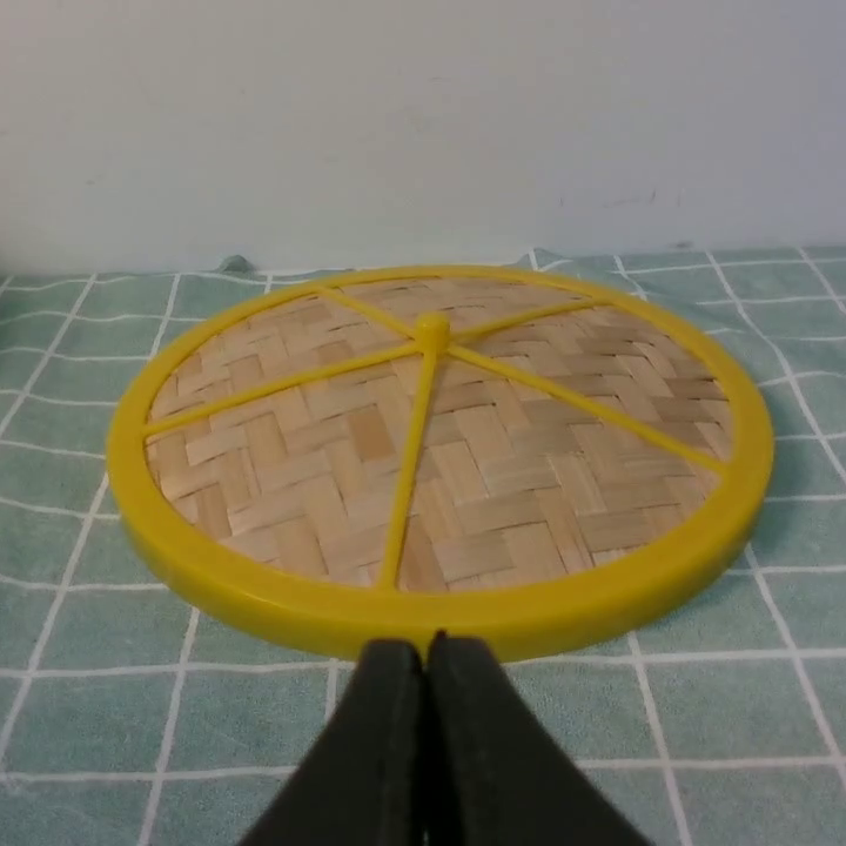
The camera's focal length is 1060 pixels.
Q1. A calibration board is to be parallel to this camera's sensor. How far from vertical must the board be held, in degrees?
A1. 34

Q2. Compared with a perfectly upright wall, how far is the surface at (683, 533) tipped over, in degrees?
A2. 86

